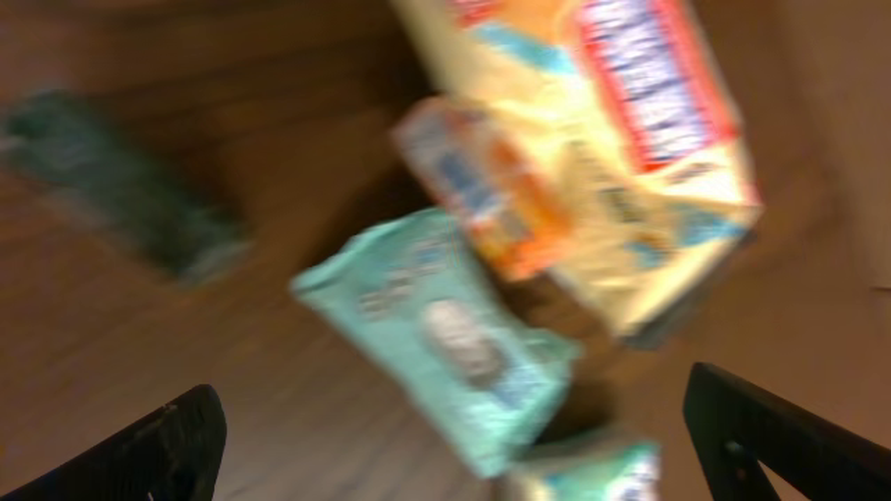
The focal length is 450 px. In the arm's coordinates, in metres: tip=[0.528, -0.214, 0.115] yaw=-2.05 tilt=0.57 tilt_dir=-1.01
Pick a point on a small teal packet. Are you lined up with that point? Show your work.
Small teal packet: at (400, 291)
Going straight down, the gripper lands at: (366, 341)
Offset right in the picture ≈ 0.012 m
Offset up in the picture ≈ 0.022 m
Picture right, in the arm's axes = (cos(yaw), sin(yaw)) = (cos(-2.05), sin(-2.05)) = (-0.461, -0.887)
Picture up, in the arm's axes = (-sin(yaw), cos(yaw)) = (0.887, -0.461)
Move = offset right * picture right + offset up * picture up = 0.012 * (-0.461, -0.887) + 0.022 * (0.887, -0.461) = (0.014, -0.021) m
Goal = tip + move = (0.528, -0.214) + (0.014, -0.021) = (0.542, -0.235) m
Distance to move = sqrt(0.014^2 + (-0.021)^2) = 0.025 m
Lined up (within 0.02 m)? 0.025 >= 0.02, so no
